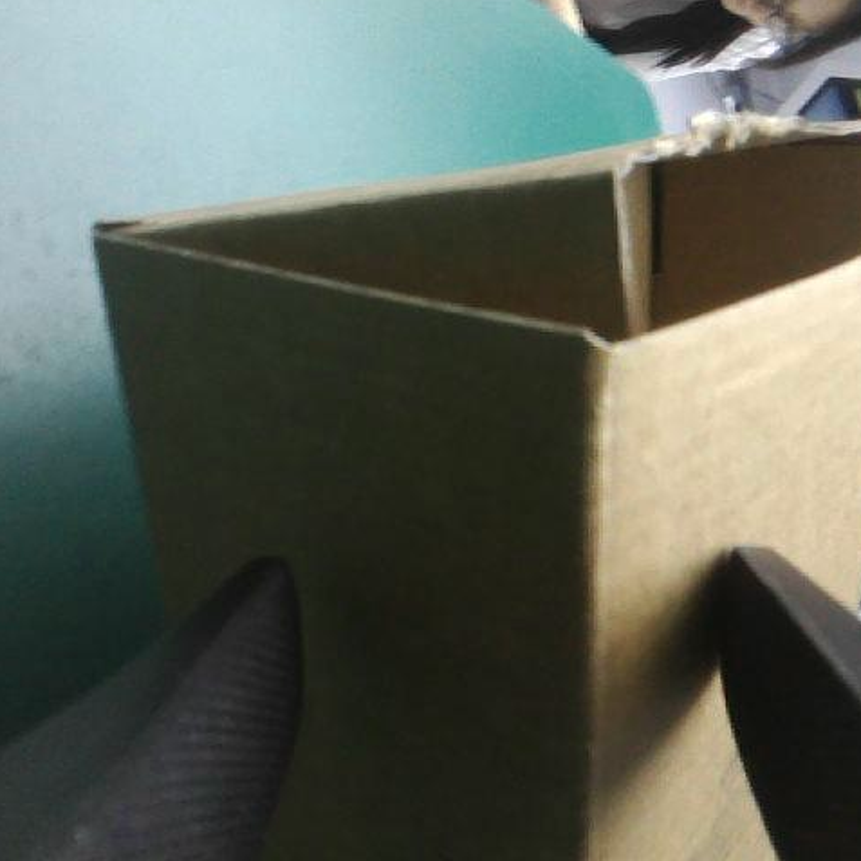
relative position of the box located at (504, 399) wrt fingertips in gripper coords
(a) left: 0.2 centimeters; up: 3.8 centimeters; back: 1.5 centimeters (b) left: 0.2 centimeters; down: 3.8 centimeters; back: 1.5 centimeters
-> (a) left: 0.2 centimeters; up: 3.8 centimeters; back: 1.5 centimeters
